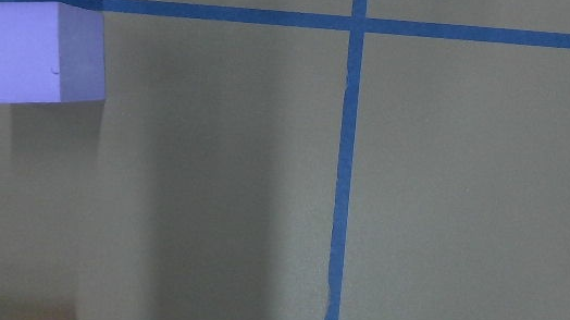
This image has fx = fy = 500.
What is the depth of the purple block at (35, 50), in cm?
30.0
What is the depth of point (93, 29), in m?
0.342
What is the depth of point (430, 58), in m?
0.350
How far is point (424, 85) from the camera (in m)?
0.351
